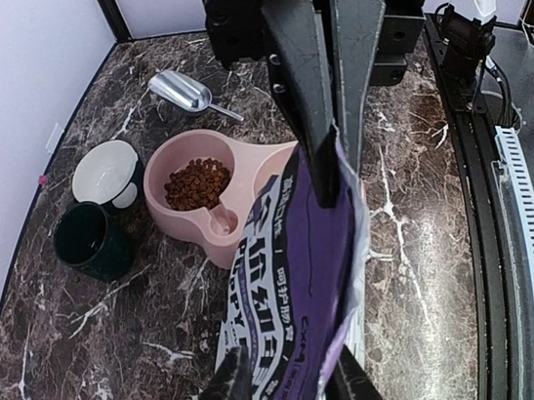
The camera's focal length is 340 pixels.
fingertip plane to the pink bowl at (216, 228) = 27.0 cm
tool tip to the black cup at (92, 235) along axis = 28.1 cm
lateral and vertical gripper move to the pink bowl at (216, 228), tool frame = left by 8.1 cm / down by 12.2 cm
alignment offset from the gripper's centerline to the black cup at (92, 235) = left by 26.6 cm / down by 14.9 cm
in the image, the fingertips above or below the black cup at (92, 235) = below
